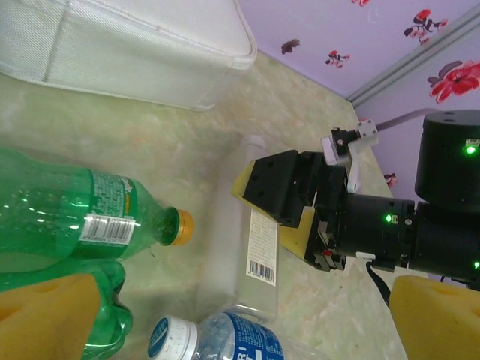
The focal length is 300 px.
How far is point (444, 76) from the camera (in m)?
0.687
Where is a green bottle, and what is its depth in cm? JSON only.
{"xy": [62, 211], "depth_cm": 16.6}
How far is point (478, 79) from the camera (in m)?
0.640
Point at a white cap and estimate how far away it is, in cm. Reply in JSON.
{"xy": [174, 337], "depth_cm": 18.7}
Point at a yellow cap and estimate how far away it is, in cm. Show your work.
Position in the image: (185, 220)
Opposite edges: (181, 244), (186, 212)
Size in the image = √((186 - 181)² + (244 - 212)²) = 32 px
Real size ≈ 2.6 cm
Depth = focal length · real size / size in the image = 300 · 2.6 / 32 = 24.4 cm
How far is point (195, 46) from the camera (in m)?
0.273
